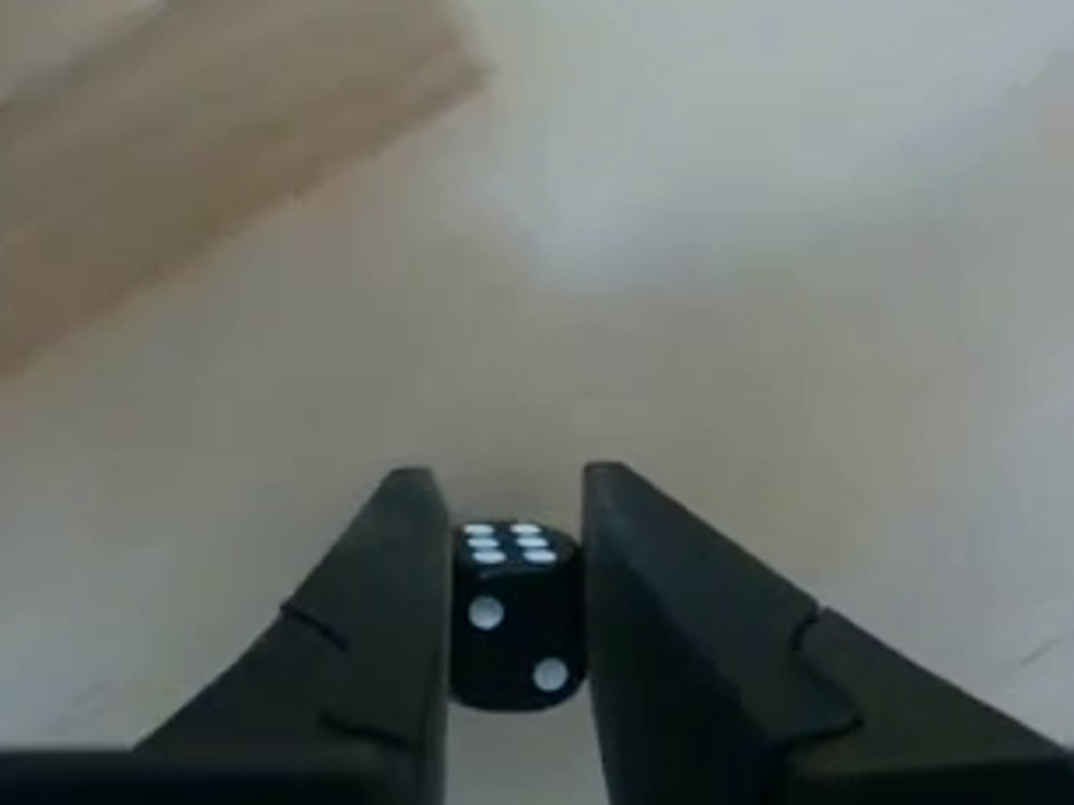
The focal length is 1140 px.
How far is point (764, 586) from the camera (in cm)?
7.8
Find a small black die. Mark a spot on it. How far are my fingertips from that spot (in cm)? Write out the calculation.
Where the fingertips would meet: pixel (520, 510), depth ≈ 11.0 cm
Small black die: pixel (519, 565), depth ≈ 10.3 cm
Ahead = object depth - fingertip depth = 10.3 - 11.0 = -0.7 cm
Right of the fingertips ≈ -0.1 cm
Down from the fingertips ≈ 0.4 cm
Straight-line distance = √(ahead² + right² + down²) = √((-0.7)² + (-0.1)² + 0.4²) = 0.8 cm
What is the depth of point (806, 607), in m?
0.075
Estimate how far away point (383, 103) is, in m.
0.111
